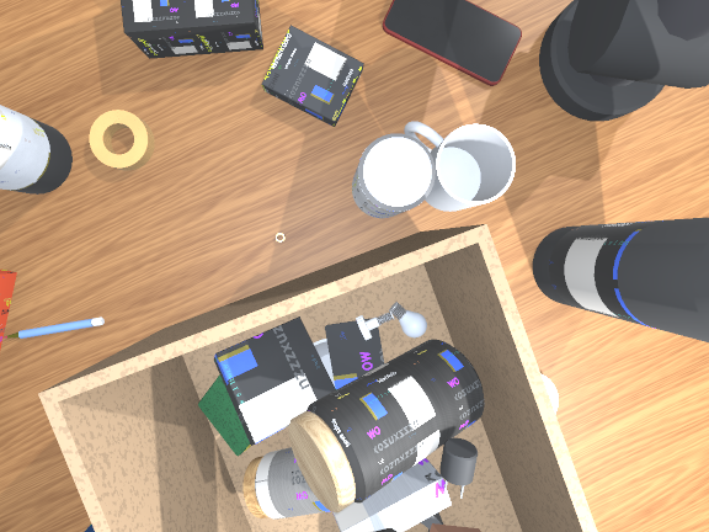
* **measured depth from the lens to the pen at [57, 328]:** 49.4 centimeters
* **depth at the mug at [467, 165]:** 51.3 centimeters
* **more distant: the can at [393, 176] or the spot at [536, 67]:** the spot at [536, 67]
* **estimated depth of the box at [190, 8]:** 43.2 centimeters
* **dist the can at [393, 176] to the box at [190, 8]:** 25.3 centimeters
